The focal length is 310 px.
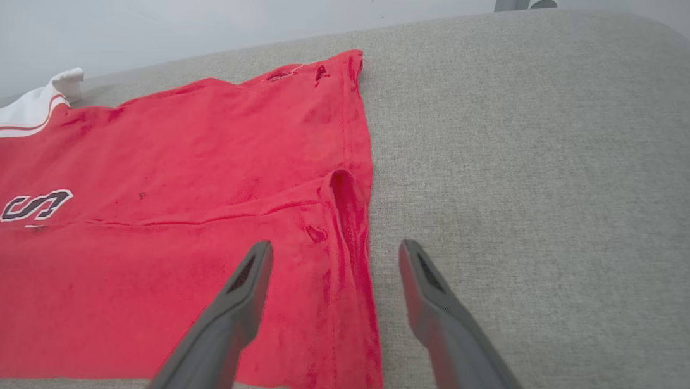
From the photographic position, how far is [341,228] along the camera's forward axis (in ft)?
0.555

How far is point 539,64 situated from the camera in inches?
9.77

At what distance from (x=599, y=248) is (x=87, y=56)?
71.3 cm

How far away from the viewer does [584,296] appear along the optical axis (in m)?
0.151

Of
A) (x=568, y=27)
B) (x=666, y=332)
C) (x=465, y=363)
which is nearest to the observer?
(x=465, y=363)

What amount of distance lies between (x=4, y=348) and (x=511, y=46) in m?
0.418

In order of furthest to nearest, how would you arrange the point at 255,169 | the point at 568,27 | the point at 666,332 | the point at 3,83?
the point at 3,83
the point at 568,27
the point at 255,169
the point at 666,332

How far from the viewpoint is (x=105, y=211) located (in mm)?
201

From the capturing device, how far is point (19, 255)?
7.30 inches

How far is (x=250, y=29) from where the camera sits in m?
0.473

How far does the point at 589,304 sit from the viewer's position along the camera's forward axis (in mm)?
149

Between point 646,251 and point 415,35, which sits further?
point 415,35

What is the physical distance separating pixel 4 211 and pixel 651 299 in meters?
0.428

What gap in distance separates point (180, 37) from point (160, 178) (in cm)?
38.1

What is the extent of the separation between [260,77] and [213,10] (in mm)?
274

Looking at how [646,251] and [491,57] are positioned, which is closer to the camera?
[646,251]

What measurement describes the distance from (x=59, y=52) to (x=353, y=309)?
2.187 ft

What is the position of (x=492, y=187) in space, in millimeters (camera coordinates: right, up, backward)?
(87, 4, -189)

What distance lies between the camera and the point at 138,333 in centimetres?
15.7

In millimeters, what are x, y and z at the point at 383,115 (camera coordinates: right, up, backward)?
(29, 58, -234)

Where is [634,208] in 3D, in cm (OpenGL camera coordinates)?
(15.7, -0.7, -17.2)

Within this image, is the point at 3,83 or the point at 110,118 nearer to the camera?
the point at 110,118

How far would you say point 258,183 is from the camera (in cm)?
19.9
